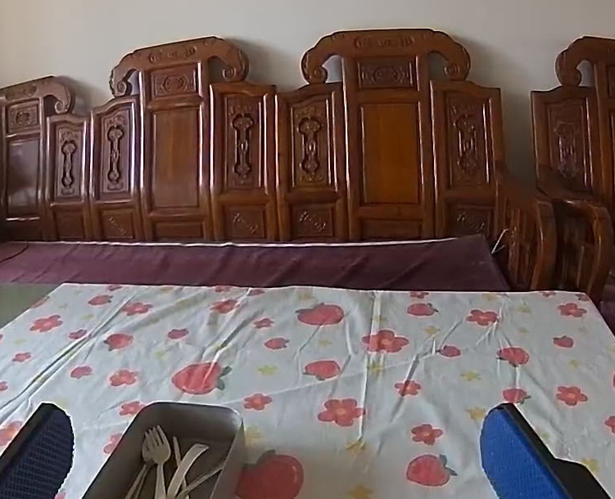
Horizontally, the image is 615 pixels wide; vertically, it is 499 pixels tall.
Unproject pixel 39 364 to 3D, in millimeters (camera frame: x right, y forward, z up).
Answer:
(-431, 719, -184)

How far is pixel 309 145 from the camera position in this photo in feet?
5.090

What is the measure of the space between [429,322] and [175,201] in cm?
111.2

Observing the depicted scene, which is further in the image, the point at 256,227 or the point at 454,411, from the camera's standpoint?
the point at 256,227

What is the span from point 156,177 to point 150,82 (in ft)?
1.119

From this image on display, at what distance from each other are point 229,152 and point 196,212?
0.228m

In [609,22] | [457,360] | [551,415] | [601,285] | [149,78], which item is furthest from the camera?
[149,78]

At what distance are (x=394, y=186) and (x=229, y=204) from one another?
52.7 centimetres

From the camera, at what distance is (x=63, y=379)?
2.212 feet

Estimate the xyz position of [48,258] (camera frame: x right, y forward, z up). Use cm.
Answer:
(-87.2, 154.9, -2.6)

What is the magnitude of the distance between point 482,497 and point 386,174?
1.172 meters

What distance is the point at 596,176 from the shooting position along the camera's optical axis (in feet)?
4.483

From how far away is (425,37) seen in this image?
141.9cm

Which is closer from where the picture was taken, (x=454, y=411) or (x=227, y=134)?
(x=454, y=411)

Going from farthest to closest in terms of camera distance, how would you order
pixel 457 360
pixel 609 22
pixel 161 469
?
pixel 609 22 → pixel 457 360 → pixel 161 469

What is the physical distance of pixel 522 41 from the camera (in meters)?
1.394

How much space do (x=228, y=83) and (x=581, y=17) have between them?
3.876ft

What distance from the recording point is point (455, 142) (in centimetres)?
145.6

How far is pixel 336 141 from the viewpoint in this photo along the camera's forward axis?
1532mm

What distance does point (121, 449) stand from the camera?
47.0 centimetres

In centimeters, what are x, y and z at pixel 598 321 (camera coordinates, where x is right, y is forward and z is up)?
(49.2, 74.4, -11.6)

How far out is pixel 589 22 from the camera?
132.1 centimetres

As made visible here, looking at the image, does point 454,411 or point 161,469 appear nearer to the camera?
point 161,469
